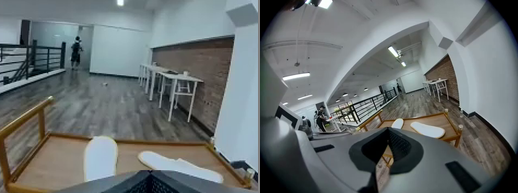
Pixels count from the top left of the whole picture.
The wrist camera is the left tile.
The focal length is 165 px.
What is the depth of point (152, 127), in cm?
240.9
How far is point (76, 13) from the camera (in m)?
5.07
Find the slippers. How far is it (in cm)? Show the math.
Pixel: (101, 157)
Endpoints: (83, 157), (117, 157)
Apparent span = 117 − 83 = 34 px
True span ≈ 10.3 cm
Depth = focal length × true span ÷ apparent span = 165 × 10.3 ÷ 34 = 50.0 cm
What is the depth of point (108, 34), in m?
5.48
